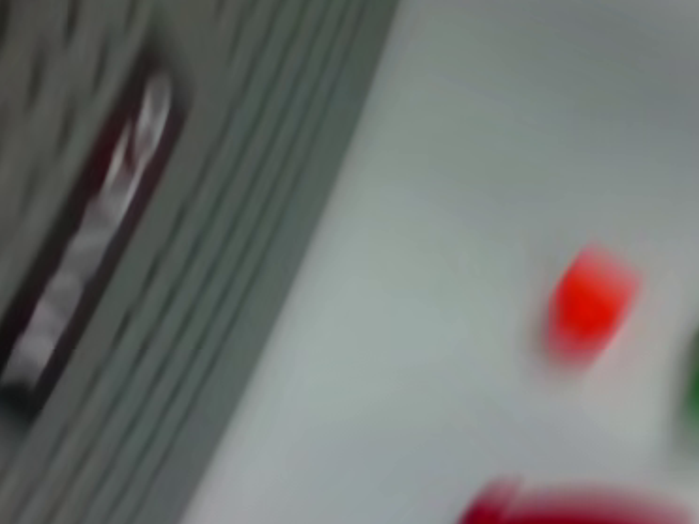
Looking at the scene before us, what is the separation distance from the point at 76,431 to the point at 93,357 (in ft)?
0.044

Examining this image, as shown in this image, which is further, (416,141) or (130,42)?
(416,141)

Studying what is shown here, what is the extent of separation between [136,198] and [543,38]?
16.2 centimetres

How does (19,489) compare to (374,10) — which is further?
(374,10)

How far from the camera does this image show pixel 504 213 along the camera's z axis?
0.967ft

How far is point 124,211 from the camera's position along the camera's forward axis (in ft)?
0.620

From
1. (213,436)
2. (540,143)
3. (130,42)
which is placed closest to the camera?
(130,42)

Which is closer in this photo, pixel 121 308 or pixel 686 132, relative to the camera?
pixel 121 308

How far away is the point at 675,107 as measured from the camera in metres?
0.302

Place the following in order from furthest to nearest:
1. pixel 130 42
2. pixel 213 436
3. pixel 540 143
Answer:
pixel 540 143 → pixel 213 436 → pixel 130 42

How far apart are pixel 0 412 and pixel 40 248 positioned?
2.6cm

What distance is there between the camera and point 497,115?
0.308 m

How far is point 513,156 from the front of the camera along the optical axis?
302 mm

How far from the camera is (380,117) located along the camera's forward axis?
31.3cm

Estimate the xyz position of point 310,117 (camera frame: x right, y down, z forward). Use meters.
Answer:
(-0.009, -0.032, 0.259)

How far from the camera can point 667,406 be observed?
0.267 meters

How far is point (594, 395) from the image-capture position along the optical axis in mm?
271

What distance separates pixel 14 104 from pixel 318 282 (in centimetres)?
14.7

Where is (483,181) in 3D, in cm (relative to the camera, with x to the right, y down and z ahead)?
(3.5, -2.1, 30.0)

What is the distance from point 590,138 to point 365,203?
6.2 centimetres

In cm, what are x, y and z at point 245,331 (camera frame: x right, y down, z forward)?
(-2.3, 1.6, 25.8)

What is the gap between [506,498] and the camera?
0.262 meters
